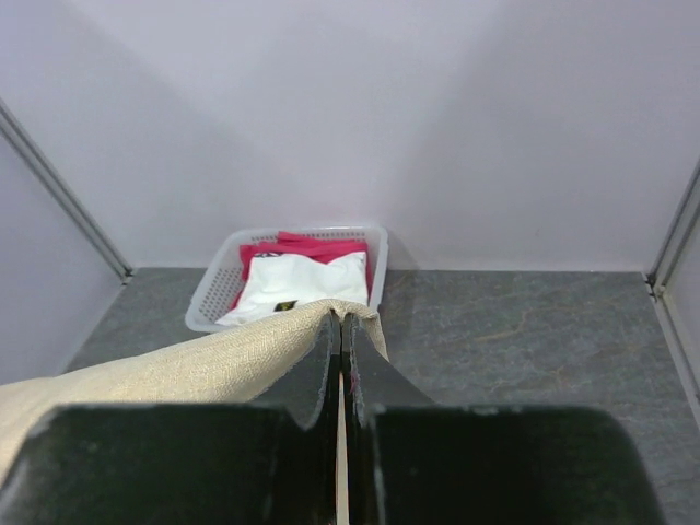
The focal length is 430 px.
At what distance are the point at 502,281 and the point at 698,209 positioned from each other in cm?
31.5

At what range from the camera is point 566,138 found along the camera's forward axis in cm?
63.8

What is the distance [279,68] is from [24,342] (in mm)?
765

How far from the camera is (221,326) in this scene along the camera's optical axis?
74.4 cm

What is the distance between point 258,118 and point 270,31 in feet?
0.480

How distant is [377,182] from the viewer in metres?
0.767

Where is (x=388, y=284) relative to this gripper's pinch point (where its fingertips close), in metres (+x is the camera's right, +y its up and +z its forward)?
(0.084, -0.022, 0.715)

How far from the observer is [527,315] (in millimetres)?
747

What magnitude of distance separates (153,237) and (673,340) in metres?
1.044

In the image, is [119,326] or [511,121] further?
[119,326]

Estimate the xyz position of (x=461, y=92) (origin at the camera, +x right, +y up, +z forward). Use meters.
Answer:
(0.166, 0.251, 0.624)

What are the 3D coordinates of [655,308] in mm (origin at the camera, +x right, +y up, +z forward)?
(514, -76, 707)

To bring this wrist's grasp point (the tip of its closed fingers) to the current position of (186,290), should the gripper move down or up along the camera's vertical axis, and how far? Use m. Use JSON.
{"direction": "down", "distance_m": 0.040}

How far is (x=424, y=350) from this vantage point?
0.739m

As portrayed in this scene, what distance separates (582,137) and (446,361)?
1.331ft

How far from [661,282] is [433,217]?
0.415 metres

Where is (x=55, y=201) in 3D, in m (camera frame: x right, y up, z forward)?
(-0.641, 0.135, 0.927)

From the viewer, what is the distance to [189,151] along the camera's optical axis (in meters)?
0.807

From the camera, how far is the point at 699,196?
2.084 ft

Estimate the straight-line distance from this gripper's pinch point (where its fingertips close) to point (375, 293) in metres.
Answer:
0.570

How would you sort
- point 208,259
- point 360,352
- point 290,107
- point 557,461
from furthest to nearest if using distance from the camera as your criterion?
point 208,259, point 290,107, point 360,352, point 557,461

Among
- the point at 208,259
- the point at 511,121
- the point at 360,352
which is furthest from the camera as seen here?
the point at 208,259

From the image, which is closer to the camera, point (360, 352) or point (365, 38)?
point (360, 352)

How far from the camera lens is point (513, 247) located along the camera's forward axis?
806mm

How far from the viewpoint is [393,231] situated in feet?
2.761

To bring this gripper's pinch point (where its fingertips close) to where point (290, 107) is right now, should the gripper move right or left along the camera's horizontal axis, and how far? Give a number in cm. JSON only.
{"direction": "left", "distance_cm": 9.3}

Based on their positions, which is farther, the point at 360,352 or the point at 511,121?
the point at 511,121
